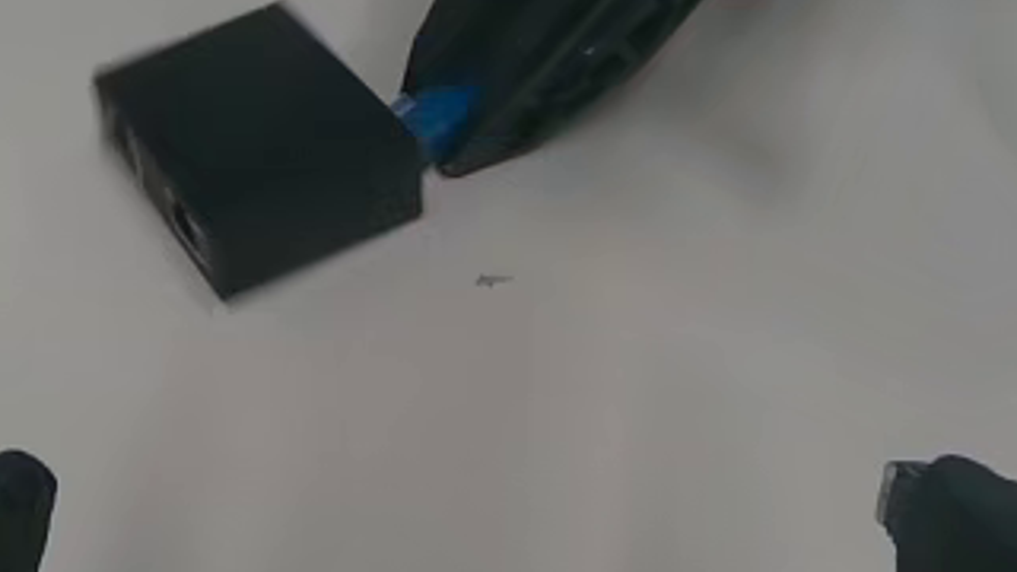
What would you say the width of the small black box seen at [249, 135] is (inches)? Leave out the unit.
1.8

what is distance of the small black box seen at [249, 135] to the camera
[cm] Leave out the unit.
22.9

